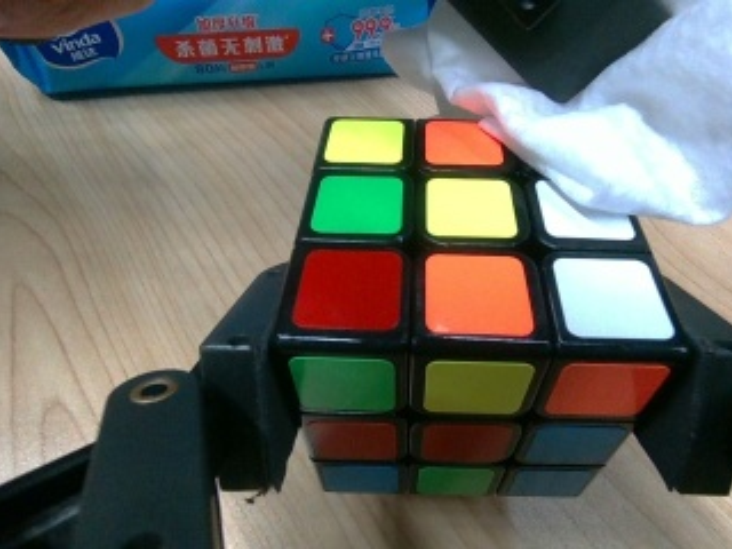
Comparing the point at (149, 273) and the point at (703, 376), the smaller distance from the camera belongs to the point at (703, 376).
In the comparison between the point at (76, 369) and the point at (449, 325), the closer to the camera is the point at (449, 325).
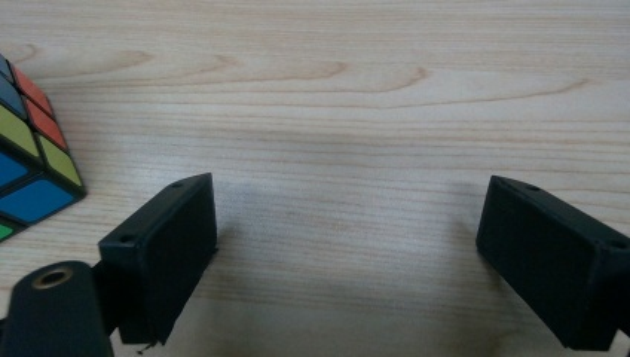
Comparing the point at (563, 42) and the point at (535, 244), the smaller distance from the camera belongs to the point at (535, 244).
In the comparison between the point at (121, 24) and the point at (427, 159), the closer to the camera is the point at (427, 159).
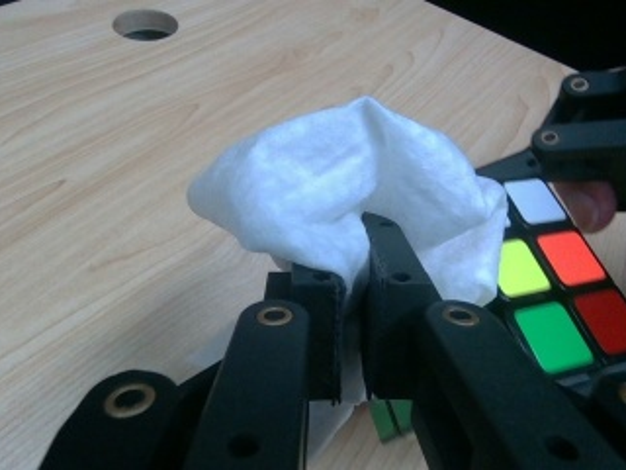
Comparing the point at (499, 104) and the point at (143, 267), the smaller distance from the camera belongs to the point at (143, 267).
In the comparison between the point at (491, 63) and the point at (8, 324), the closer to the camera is the point at (8, 324).
